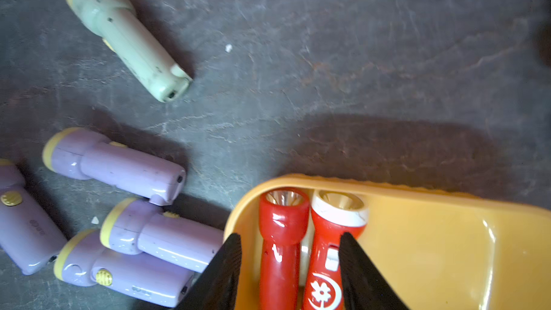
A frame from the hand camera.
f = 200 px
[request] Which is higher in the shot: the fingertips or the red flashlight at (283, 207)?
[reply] In the shot, the red flashlight at (283, 207) appears higher than the fingertips.
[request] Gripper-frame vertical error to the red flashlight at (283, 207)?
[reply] It's 4 cm down.
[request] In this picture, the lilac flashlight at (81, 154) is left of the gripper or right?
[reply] From what I can see, left.
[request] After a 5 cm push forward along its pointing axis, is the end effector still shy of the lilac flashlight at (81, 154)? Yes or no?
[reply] yes
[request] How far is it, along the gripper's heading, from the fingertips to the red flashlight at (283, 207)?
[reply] 6 cm from the fingertips.
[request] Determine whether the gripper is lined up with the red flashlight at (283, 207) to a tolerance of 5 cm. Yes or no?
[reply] yes
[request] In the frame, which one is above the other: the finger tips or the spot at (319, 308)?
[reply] In the frame, the finger tips are above the spot at (319, 308).
